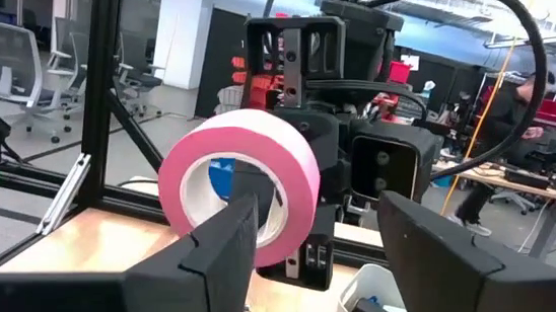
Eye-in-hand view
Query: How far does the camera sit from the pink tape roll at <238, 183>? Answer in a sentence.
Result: The pink tape roll at <238, 183> lies at roughly 0.158 m from the camera.
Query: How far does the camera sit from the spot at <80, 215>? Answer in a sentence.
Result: The spot at <80, 215> lies at roughly 0.618 m from the camera.
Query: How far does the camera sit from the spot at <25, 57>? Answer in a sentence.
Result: The spot at <25, 57> lies at roughly 2.929 m from the camera.
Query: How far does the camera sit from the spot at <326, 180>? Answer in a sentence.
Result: The spot at <326, 180> lies at roughly 0.201 m from the camera.
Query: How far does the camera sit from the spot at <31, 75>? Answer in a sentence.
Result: The spot at <31, 75> lies at roughly 2.967 m from the camera.
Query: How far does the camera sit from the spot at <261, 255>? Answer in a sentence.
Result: The spot at <261, 255> lies at roughly 0.130 m from the camera.
